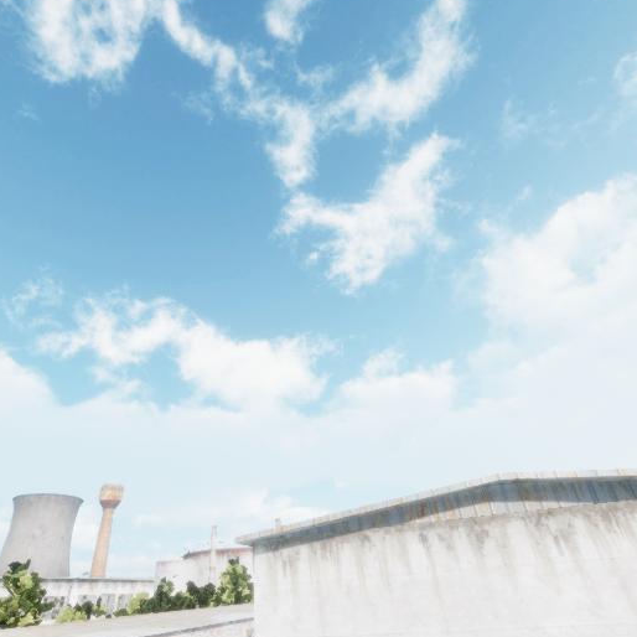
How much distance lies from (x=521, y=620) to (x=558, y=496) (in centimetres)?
345

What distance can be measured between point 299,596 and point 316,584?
0.66m

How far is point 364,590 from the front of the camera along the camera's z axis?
1152cm

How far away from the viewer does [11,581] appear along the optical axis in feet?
91.9

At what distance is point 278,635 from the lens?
11425 mm

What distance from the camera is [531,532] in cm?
1135

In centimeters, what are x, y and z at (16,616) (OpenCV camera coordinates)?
(-2288, 2278, 2701)

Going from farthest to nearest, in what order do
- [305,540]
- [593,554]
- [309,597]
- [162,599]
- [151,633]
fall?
[162,599]
[151,633]
[305,540]
[309,597]
[593,554]

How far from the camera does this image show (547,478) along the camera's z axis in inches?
456

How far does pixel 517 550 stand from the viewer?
36.7 ft

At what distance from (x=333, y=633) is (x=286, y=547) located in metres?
2.72

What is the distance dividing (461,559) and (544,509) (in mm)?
2763

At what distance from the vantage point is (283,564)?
12.5 m

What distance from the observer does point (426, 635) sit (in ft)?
34.8

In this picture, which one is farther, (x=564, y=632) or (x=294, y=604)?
(x=294, y=604)

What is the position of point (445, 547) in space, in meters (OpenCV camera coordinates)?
(3.69, 6.88, 11.64)

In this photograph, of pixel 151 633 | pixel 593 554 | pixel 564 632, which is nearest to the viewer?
pixel 564 632

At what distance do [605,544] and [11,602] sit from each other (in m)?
39.3

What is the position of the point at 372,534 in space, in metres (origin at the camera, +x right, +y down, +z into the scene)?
(1.65, 6.96, 12.30)

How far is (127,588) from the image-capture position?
193 ft

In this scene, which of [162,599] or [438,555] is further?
[162,599]

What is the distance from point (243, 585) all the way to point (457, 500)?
2402 inches
